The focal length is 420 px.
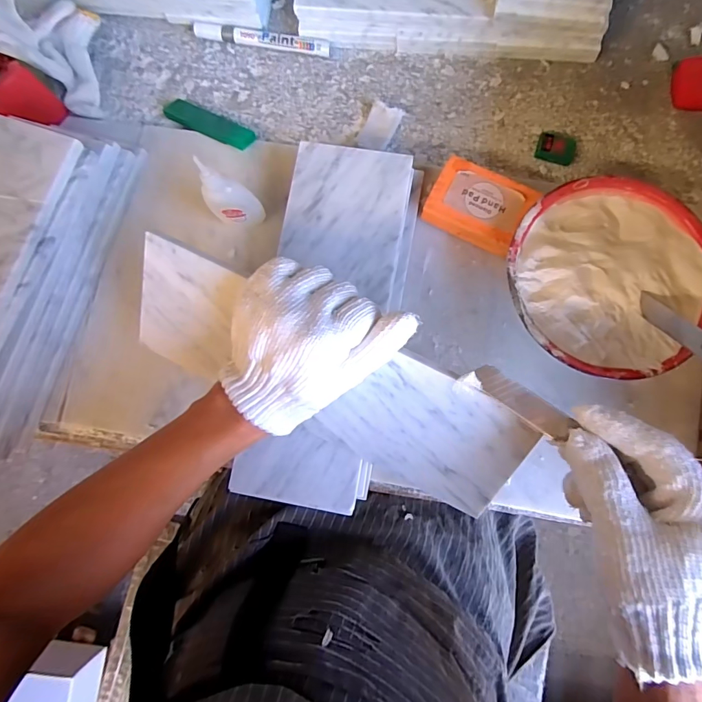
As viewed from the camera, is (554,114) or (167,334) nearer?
(167,334)

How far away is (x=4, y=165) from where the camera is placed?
0.369 m

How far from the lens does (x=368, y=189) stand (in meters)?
0.365

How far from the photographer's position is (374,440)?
32.1 cm

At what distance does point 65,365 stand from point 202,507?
0.641 ft

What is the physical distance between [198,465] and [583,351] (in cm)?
30.0

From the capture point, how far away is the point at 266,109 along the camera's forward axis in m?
0.443

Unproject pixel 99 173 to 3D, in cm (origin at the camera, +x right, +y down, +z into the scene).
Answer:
(-22.8, -16.3, 39.6)

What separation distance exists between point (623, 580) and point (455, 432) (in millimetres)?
121

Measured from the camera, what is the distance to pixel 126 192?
1.401ft

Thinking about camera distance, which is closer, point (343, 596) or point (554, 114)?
point (343, 596)

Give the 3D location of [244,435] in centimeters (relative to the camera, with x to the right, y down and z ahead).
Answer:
(-6.9, 5.6, 28.6)

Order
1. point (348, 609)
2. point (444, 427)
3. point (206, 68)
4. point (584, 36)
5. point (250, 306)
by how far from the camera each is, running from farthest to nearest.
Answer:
point (206, 68)
point (584, 36)
point (348, 609)
point (444, 427)
point (250, 306)

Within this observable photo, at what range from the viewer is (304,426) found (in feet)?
1.117

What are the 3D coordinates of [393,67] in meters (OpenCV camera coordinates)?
(0.047, -0.304, 0.438)

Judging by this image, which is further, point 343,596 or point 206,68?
point 206,68

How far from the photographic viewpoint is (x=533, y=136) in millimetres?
410

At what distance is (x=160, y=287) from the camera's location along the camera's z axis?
32.3 centimetres

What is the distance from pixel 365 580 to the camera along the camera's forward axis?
0.368 metres

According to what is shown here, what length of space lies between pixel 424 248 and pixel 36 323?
1.162 ft

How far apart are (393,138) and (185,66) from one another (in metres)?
0.243

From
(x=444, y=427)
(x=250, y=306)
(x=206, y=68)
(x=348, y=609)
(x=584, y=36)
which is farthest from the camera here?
(x=206, y=68)

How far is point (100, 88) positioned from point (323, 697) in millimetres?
592
